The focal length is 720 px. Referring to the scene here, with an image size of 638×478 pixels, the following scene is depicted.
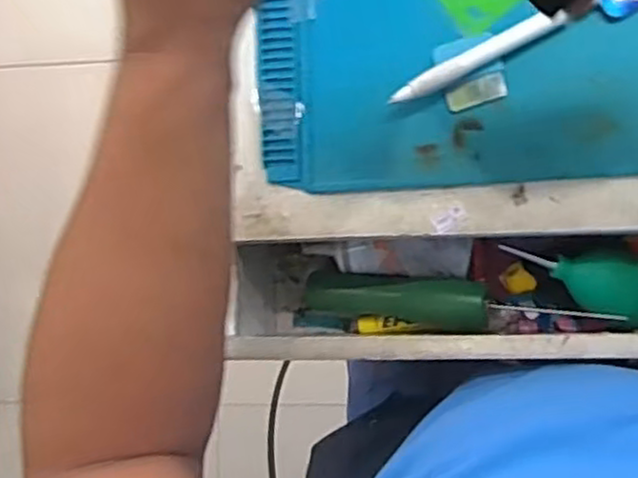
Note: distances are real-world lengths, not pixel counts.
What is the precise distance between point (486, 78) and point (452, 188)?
0.070 meters

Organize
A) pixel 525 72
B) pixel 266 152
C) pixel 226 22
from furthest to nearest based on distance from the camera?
pixel 266 152 → pixel 525 72 → pixel 226 22

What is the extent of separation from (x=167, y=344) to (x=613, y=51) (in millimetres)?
306

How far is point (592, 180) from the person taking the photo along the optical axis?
1.366 feet

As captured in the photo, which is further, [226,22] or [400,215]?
[400,215]

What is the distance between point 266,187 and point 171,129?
0.124 meters

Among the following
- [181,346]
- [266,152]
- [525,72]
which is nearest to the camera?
[181,346]

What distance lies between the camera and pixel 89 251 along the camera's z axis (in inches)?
14.69

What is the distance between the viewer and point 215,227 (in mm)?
395

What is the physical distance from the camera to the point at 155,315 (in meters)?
0.385

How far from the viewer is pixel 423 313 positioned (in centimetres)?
49.9

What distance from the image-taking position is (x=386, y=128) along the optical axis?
45.5cm

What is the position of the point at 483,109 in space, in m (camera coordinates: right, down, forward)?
(0.103, -0.080, 0.439)

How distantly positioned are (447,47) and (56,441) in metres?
0.312

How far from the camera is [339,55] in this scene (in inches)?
18.59

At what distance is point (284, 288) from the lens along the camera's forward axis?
0.577 metres

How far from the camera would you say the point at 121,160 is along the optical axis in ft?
1.198

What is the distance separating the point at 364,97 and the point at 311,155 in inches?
1.94

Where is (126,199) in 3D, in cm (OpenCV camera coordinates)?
(-8.7, -1.7, 36.8)

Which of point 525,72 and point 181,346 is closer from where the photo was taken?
point 181,346

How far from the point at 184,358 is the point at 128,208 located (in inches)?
3.37

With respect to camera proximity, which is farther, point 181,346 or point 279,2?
point 279,2

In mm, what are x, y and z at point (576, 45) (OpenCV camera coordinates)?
(157, -118, 424)
